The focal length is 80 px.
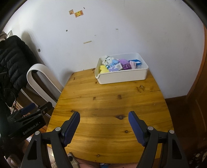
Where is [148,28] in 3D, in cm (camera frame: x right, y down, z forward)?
(31.4, -43.1, 37.8)

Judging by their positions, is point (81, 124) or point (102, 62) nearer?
point (81, 124)

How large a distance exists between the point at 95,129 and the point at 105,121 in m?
0.056

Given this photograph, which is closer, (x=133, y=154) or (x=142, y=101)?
(x=133, y=154)

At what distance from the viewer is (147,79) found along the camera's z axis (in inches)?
17.69

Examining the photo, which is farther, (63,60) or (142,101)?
(63,60)

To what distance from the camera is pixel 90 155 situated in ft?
0.734

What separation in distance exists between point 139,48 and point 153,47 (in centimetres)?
12.4

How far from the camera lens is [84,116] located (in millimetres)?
371

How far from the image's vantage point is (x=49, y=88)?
784mm

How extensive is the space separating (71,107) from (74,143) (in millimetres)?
214

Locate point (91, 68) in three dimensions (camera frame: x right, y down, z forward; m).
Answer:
(-0.118, -0.184, 0.692)

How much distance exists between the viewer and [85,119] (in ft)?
1.164

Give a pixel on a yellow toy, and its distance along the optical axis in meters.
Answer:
(103, 68), 0.541 meters

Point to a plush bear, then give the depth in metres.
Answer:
[110,60], 0.527 metres

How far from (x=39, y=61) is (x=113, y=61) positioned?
2.662 ft

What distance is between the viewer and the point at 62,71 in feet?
2.386

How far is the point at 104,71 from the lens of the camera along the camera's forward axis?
1.709ft

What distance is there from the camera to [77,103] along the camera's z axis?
44.4 centimetres
